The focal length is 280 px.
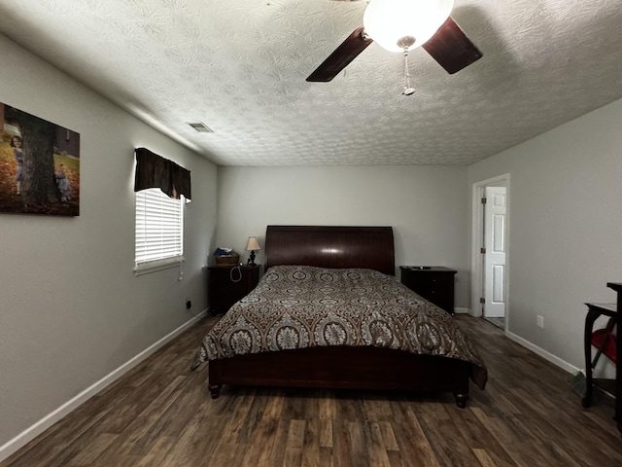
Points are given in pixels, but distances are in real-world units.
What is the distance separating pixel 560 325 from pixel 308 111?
3.18 m

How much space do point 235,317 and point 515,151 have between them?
145 inches

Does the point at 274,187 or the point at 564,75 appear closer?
the point at 564,75

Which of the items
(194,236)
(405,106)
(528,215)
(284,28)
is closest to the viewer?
(284,28)

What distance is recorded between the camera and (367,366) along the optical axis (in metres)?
2.21

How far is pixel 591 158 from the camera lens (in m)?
2.48

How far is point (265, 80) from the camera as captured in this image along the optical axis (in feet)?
6.52

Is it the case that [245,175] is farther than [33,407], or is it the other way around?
[245,175]

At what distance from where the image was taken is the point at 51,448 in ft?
5.59

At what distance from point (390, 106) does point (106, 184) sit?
2.47 m

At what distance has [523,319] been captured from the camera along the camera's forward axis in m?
3.29

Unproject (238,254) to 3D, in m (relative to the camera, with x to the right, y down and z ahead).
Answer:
(-1.16, 0.34, 4.55)

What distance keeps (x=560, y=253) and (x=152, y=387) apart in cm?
396

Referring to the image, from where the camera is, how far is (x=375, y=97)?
2.23 metres

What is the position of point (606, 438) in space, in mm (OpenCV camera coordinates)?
(1900, 1313, 1817)

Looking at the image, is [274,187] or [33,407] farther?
[274,187]

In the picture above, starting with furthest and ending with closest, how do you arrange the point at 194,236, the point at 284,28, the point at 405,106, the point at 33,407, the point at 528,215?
the point at 194,236, the point at 528,215, the point at 405,106, the point at 33,407, the point at 284,28

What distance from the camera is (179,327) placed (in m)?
3.54

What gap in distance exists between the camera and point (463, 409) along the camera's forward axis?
6.95 feet

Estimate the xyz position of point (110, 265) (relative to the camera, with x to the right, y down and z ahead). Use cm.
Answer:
(-172, 27, 243)

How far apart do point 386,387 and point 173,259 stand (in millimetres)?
2670

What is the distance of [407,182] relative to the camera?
14.8ft

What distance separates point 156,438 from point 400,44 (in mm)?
2543
